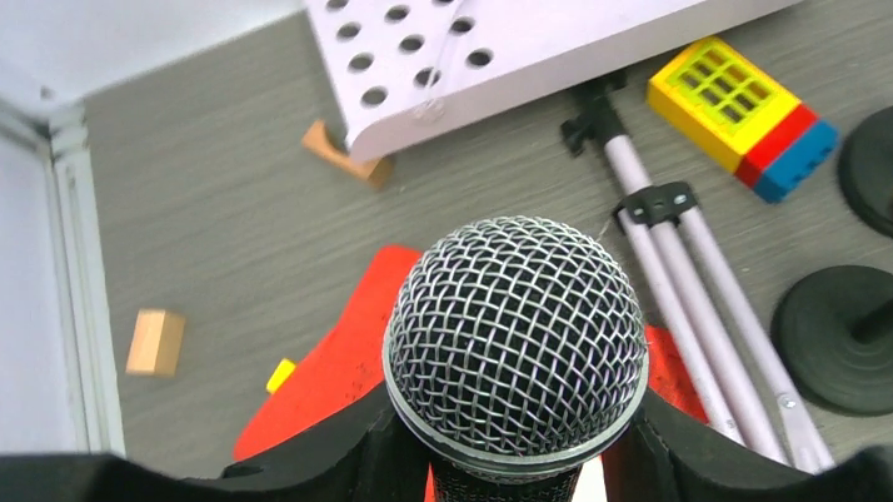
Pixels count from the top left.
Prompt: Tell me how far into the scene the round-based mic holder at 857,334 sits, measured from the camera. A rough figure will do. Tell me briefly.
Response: The camera sees the round-based mic holder at 857,334 at a depth of 0.37 m.

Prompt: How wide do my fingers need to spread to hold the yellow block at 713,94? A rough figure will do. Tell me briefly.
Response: The yellow block at 713,94 has a width of 0.09 m.

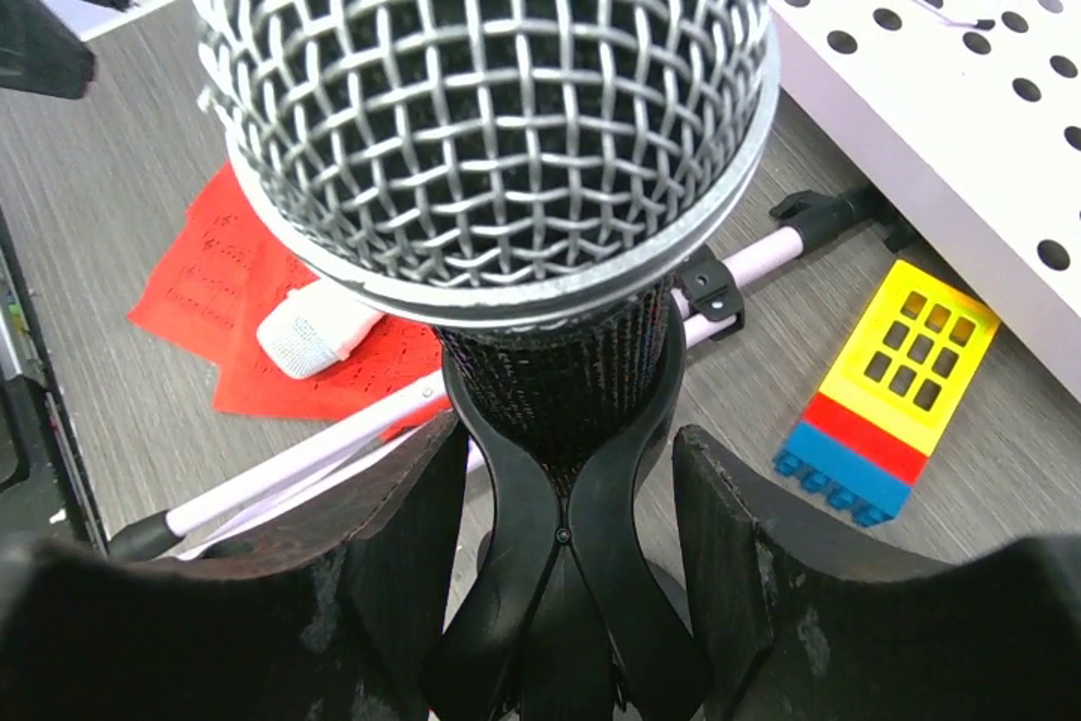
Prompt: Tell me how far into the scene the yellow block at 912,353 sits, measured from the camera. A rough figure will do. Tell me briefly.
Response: The camera sees the yellow block at 912,353 at a depth of 0.35 m.

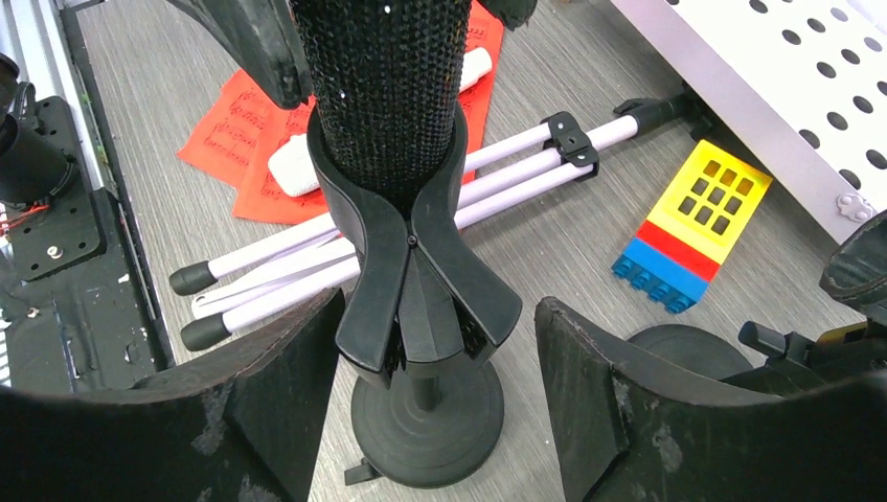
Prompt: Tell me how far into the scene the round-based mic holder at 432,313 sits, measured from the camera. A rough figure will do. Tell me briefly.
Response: The camera sees the round-based mic holder at 432,313 at a depth of 0.12 m.

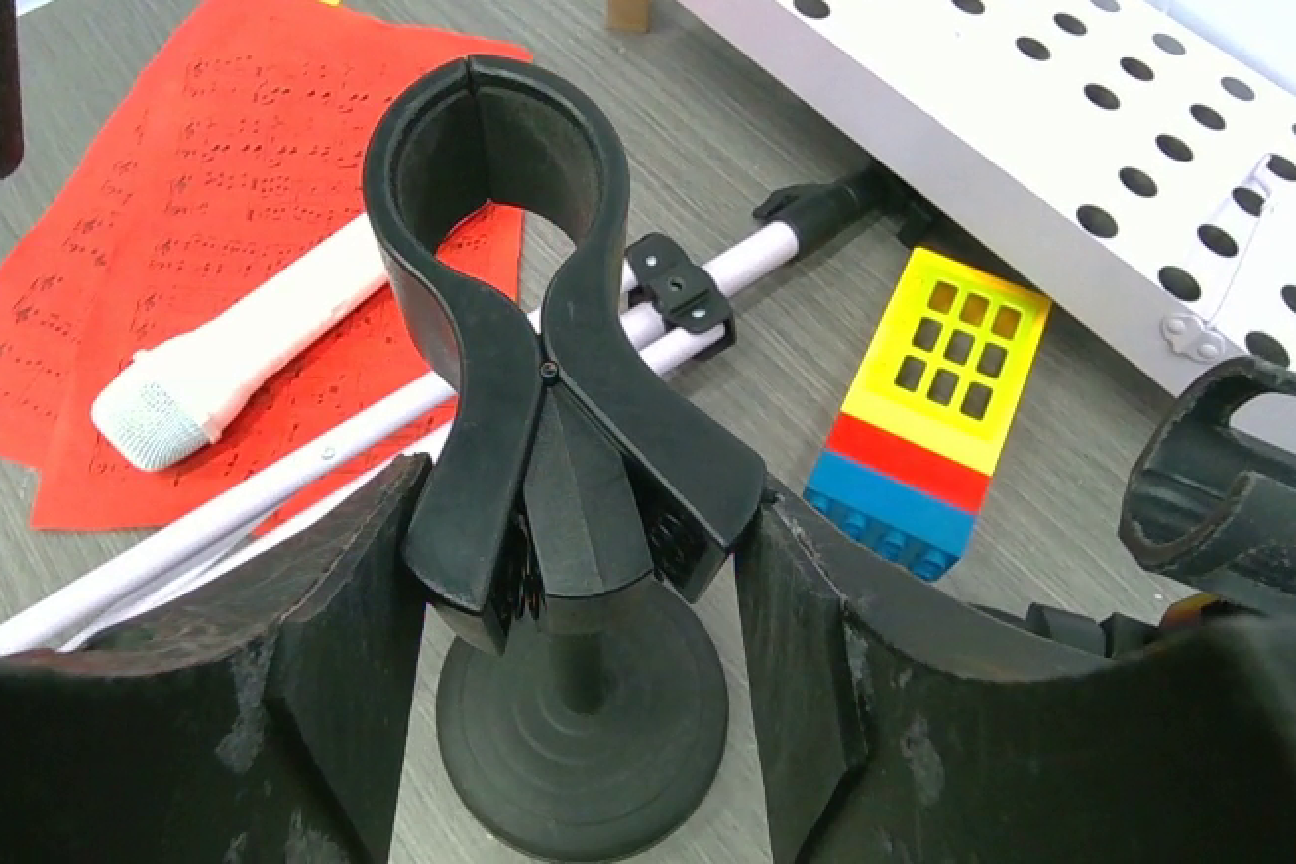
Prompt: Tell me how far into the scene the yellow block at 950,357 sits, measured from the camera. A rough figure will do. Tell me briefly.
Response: The camera sees the yellow block at 950,357 at a depth of 0.36 m.

